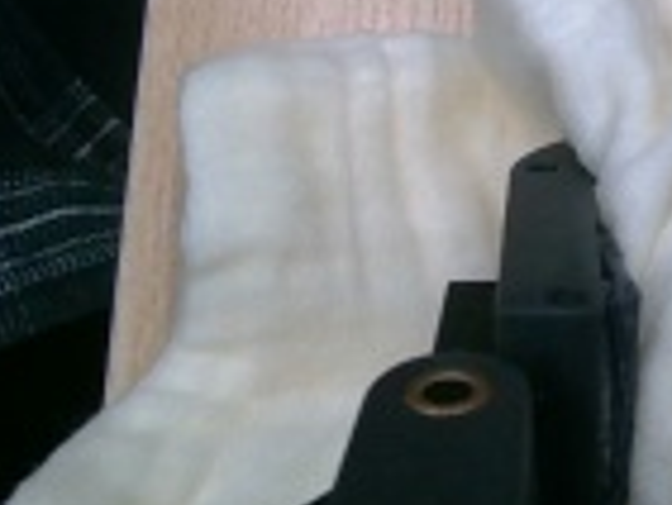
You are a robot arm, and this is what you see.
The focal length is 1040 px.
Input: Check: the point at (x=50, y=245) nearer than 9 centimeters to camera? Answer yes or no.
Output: No.
